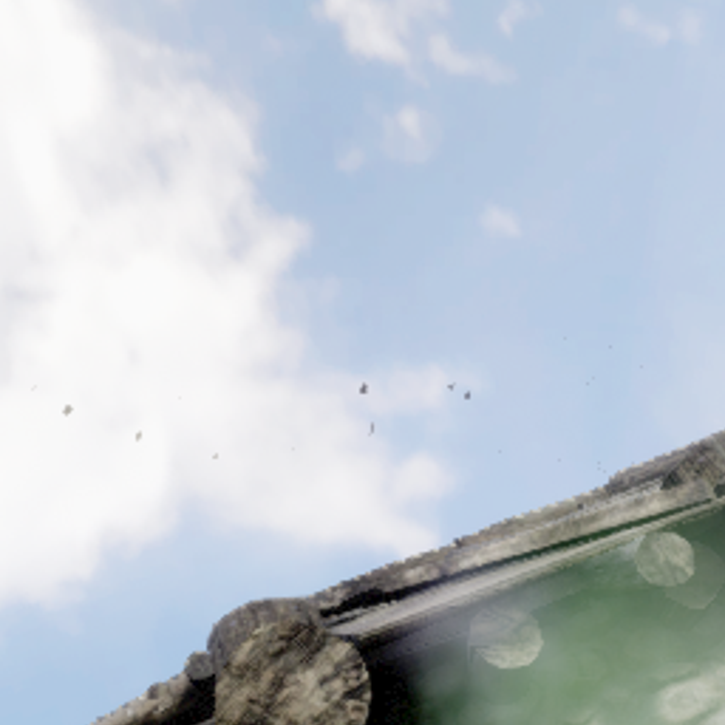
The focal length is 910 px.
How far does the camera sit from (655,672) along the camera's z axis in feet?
12.7

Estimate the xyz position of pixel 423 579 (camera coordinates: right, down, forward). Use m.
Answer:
(0.35, 1.25, 5.01)

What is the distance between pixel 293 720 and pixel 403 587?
2.17 meters

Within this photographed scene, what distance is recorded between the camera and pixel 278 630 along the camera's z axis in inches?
123

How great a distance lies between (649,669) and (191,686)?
20.6 ft

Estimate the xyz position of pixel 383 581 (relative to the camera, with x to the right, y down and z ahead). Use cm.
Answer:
(13, 133, 529)

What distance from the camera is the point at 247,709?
300 cm

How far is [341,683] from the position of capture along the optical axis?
306cm

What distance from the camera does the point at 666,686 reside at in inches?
150

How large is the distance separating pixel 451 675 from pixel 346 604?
174 cm

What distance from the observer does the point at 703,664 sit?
12.7 feet

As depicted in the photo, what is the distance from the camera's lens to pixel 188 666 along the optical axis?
8906 mm

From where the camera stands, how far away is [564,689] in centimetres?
383

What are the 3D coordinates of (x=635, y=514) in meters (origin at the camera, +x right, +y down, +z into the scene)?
(1.25, 0.70, 4.05)

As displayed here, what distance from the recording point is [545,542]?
4.40 metres
